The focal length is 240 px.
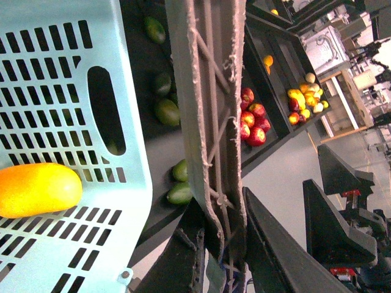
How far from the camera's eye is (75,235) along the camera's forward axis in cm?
25.1

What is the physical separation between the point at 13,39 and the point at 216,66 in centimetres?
25.5

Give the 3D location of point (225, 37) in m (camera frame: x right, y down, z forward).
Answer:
(0.008, -0.030, 0.065)

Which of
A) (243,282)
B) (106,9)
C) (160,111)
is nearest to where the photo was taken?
(243,282)

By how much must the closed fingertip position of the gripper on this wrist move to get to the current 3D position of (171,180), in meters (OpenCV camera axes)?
(-0.065, 0.050, 0.470)

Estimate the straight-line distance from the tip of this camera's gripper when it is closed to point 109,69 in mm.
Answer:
183

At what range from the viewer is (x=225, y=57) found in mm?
67

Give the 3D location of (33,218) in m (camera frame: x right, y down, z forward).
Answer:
(-0.180, 0.076, 0.267)

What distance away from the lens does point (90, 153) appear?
0.917 ft

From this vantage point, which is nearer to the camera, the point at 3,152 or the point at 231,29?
the point at 231,29

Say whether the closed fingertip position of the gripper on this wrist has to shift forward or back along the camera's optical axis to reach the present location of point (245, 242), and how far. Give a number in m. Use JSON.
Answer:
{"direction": "back", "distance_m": 0.023}

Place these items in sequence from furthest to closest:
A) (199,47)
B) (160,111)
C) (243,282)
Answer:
(160,111), (243,282), (199,47)

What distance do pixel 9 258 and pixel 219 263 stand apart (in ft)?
0.81

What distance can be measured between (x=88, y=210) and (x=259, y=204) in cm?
24.5

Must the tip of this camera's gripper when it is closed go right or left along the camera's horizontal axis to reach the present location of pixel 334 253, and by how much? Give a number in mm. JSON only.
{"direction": "right", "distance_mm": 106}

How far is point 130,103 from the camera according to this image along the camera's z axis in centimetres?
23.9

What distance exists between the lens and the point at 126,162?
0.27 metres

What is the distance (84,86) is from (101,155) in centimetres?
7.8

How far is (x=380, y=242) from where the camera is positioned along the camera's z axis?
212mm

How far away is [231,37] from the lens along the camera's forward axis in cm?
6.4

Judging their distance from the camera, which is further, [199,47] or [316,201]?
[316,201]

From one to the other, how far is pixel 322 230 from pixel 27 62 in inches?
12.29

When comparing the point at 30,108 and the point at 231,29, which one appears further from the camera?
the point at 30,108

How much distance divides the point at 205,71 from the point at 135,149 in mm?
211

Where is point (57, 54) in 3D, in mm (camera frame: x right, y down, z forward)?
(-130, -90, 227)

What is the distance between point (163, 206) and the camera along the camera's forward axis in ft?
1.72

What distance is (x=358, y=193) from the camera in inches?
9.80
